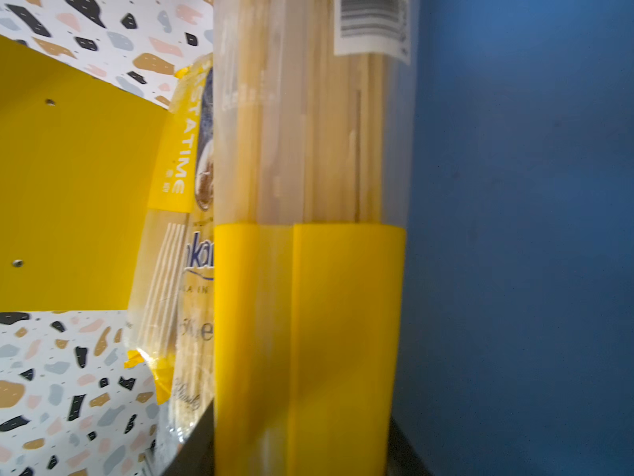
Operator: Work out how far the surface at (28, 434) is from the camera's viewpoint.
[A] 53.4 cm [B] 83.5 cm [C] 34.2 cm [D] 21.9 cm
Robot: [A] 53.4 cm
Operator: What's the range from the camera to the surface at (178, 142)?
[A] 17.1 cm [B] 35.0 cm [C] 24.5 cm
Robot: [C] 24.5 cm
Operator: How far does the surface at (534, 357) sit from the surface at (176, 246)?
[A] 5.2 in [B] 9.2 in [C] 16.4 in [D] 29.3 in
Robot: [B] 9.2 in
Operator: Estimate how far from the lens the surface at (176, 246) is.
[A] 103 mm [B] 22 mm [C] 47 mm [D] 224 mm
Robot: [D] 224 mm
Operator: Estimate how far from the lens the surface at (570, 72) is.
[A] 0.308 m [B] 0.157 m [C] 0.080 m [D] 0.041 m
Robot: [C] 0.080 m
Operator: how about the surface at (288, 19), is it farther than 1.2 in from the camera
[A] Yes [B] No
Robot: [A] Yes
